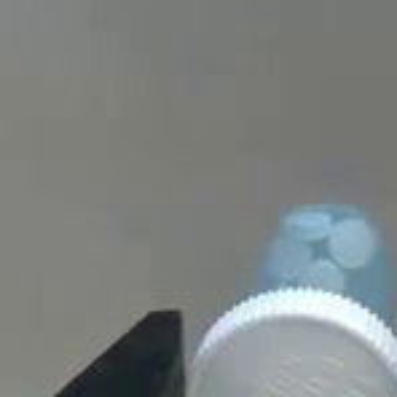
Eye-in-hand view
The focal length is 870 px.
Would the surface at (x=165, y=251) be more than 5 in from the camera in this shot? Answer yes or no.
Yes.
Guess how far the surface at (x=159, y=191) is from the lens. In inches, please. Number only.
6.9
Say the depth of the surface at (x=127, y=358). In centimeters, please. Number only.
9.1
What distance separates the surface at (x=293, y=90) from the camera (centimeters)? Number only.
17.0
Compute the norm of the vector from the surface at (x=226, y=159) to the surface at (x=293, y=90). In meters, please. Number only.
0.019
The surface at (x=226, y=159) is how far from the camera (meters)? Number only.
0.173
